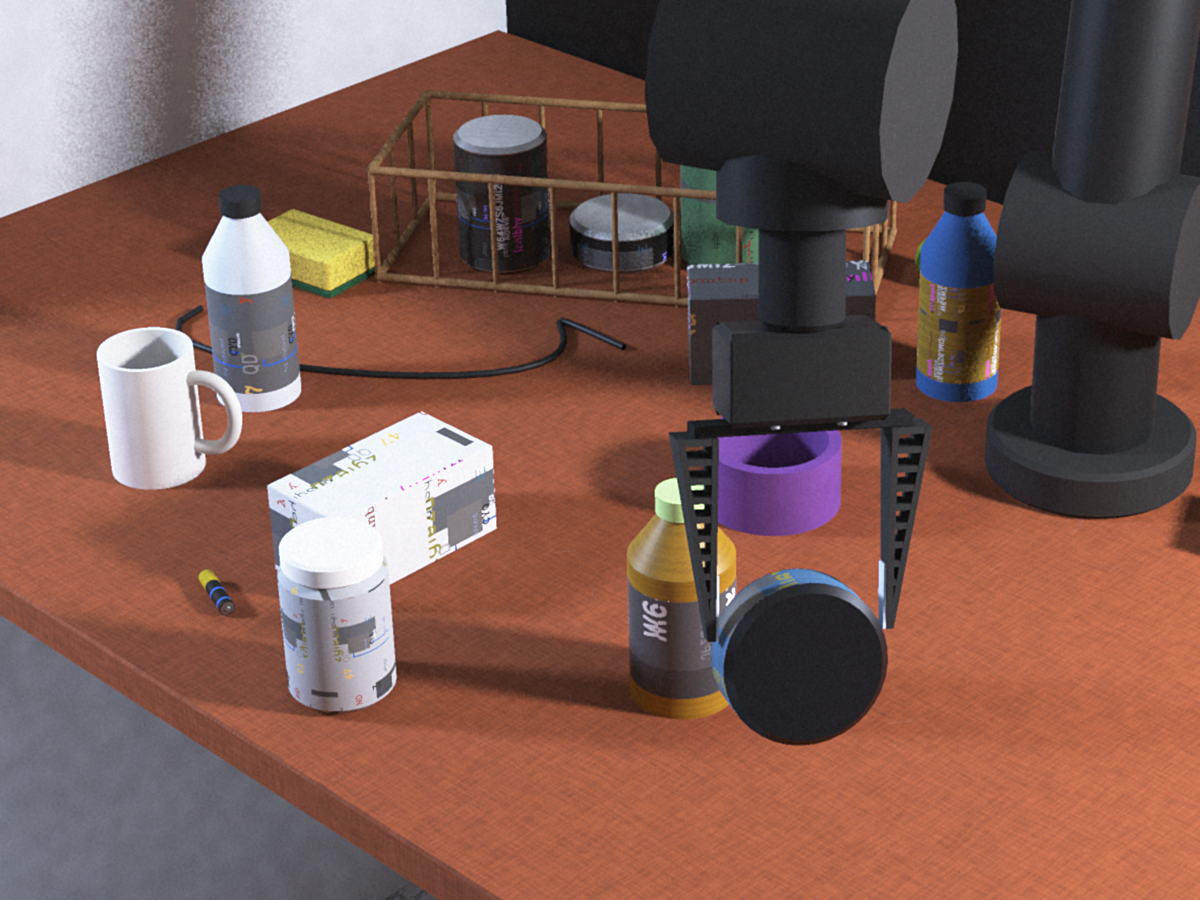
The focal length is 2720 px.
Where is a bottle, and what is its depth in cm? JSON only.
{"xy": [959, 301], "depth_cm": 193.4}
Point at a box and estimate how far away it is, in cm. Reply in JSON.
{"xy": [397, 492], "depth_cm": 175.5}
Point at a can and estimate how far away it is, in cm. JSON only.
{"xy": [634, 233], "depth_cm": 215.6}
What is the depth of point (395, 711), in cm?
165.6
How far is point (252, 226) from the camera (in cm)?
193.5
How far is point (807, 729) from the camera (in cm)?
136.2
